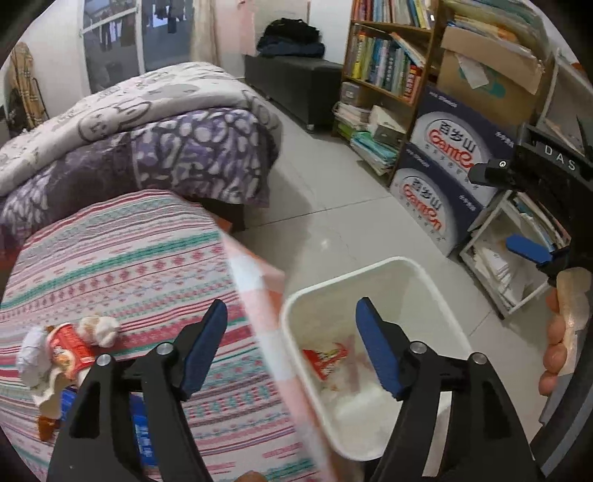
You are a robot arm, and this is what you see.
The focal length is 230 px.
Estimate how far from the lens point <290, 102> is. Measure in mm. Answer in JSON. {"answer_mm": 1194}
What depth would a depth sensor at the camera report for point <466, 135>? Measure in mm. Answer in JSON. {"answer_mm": 469}
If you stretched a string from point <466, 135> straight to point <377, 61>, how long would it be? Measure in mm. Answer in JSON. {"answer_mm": 553}
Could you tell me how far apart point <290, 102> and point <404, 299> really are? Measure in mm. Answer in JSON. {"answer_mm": 1297}
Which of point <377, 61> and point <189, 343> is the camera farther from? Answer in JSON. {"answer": "point <377, 61>"}
